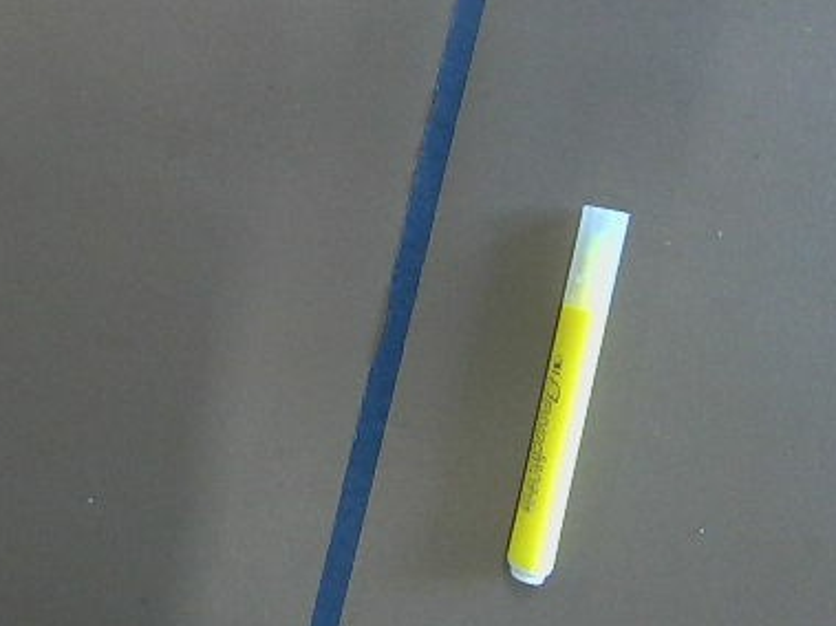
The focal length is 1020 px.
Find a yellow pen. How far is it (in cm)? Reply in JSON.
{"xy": [598, 247], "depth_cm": 34.8}
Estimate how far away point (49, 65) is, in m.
0.369
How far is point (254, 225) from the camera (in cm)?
36.5
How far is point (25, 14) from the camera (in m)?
0.369
